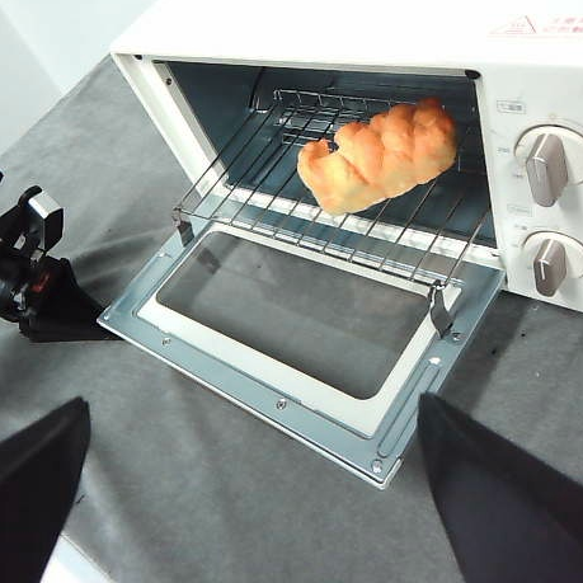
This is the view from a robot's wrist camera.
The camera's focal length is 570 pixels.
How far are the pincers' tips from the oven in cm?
34.4
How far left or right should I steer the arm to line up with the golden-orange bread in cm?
8.8 right
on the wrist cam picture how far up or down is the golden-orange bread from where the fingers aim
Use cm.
0.9 up
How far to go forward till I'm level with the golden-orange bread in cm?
27.4
